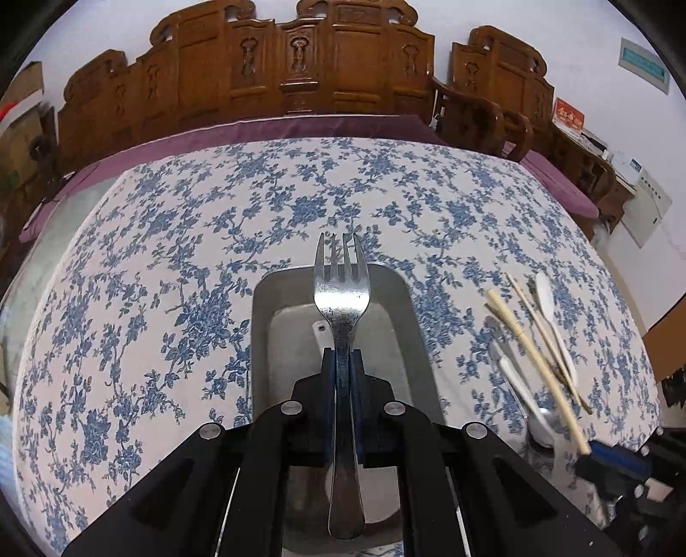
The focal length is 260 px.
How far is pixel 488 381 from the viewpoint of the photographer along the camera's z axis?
0.707 feet

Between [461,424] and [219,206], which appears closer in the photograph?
[461,424]

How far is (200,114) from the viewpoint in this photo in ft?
2.81

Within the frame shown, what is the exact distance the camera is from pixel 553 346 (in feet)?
0.76

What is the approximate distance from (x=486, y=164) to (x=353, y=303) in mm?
601

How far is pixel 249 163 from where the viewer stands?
0.42 m

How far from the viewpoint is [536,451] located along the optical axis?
6.64 inches

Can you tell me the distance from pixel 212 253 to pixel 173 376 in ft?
0.51

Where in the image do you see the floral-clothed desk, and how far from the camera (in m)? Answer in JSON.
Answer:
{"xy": [150, 279], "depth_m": 0.259}

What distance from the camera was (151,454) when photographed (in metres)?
0.15

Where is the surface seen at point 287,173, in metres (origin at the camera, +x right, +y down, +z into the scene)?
(-0.091, -0.197, 0.402)

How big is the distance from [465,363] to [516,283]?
5.66 inches

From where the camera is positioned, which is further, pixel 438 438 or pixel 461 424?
pixel 461 424

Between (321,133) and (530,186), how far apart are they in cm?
68.4

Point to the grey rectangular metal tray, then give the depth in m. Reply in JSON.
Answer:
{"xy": [275, 300], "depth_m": 0.228}

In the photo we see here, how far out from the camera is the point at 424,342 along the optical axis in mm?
180

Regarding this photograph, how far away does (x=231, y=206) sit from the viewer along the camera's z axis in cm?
34.4

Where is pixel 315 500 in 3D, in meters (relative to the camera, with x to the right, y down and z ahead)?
(-0.020, 0.157, 0.152)

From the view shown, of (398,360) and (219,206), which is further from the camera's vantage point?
(219,206)
